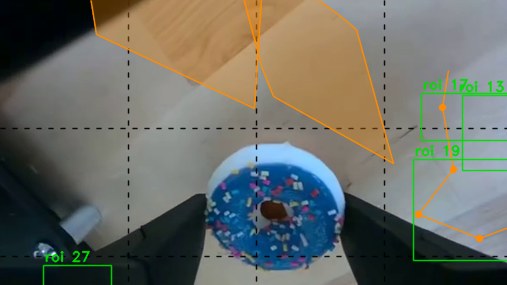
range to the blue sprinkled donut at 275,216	10 cm
